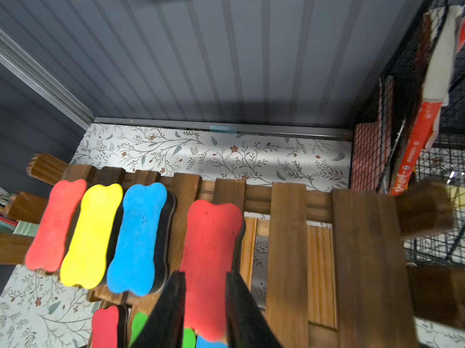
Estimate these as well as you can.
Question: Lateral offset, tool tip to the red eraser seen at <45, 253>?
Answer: left by 12.8 centimeters

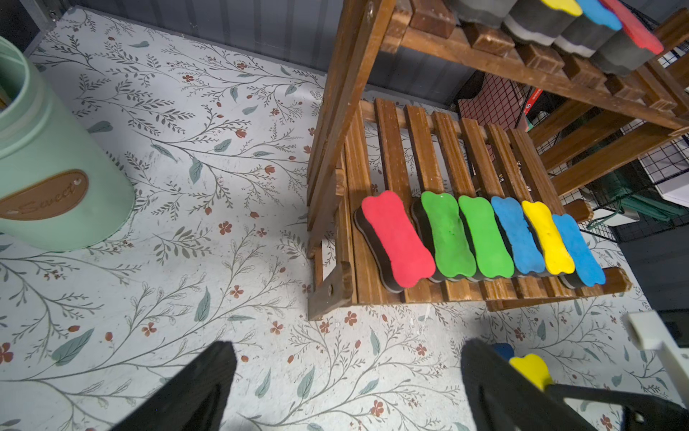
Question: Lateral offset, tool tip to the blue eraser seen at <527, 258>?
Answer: right by 16.1 centimeters

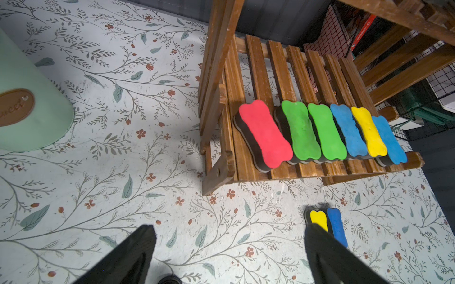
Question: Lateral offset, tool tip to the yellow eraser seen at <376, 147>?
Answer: right by 19.6 centimeters

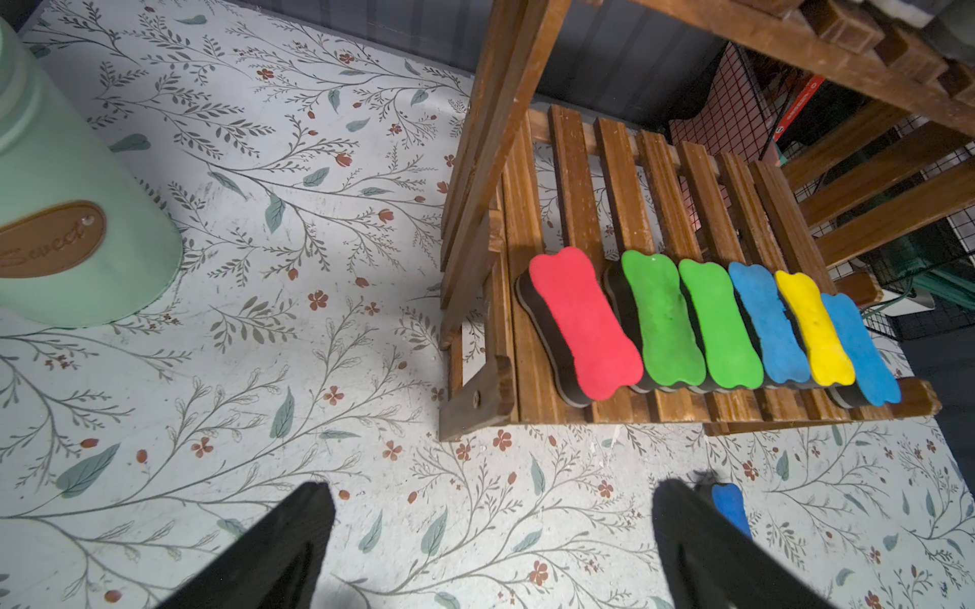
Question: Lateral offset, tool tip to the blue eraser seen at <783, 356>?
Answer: right by 16.4 centimeters

